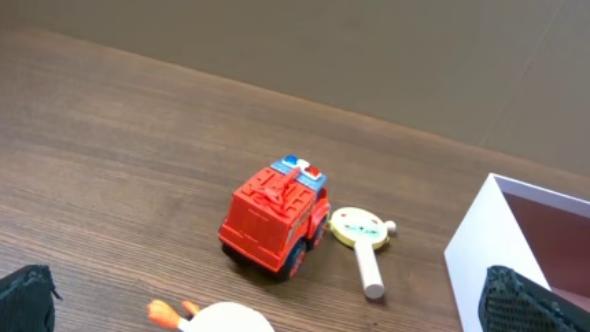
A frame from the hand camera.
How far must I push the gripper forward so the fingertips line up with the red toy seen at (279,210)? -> About 6.8 inches
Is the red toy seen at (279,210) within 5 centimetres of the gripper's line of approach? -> No
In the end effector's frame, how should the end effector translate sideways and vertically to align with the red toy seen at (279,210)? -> Right: 0.2 inches and down: 4.2 inches
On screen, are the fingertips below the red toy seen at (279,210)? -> Yes
